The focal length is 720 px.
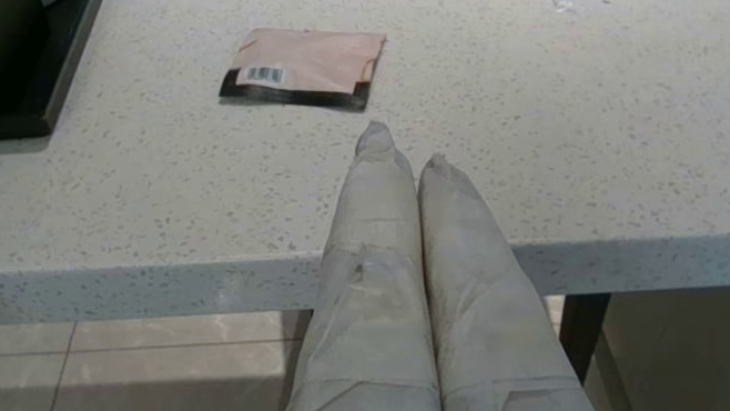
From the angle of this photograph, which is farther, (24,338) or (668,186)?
(24,338)

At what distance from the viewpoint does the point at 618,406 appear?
3.863ft

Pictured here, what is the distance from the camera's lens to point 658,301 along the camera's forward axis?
104.0cm

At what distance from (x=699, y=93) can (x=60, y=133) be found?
375mm

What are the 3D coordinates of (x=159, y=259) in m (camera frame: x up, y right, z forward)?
(-0.026, -0.097, 0.335)

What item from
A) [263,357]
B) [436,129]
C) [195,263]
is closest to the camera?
[195,263]

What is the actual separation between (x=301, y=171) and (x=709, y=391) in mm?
743

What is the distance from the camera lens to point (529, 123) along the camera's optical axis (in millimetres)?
407

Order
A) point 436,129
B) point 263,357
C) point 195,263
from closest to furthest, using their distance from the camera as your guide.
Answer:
1. point 195,263
2. point 436,129
3. point 263,357

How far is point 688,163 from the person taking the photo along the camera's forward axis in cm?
38.0

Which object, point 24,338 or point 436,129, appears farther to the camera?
point 24,338

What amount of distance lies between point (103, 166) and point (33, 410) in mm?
1053

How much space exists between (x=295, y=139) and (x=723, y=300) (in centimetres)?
67.4

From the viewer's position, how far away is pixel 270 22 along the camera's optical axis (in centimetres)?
49.7

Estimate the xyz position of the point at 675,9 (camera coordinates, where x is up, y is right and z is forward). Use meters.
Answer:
(0.135, 0.214, 0.499)

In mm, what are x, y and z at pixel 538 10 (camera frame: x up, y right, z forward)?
(135, 120, 501)

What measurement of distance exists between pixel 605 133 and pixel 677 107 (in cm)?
5.4

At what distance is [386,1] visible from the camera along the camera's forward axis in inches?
20.36

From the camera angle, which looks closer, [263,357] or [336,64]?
[336,64]

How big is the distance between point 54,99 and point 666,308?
34.70 inches

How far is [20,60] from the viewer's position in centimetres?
42.6

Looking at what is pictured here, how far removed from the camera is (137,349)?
53.27 inches

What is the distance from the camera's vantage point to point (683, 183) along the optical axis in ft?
1.21
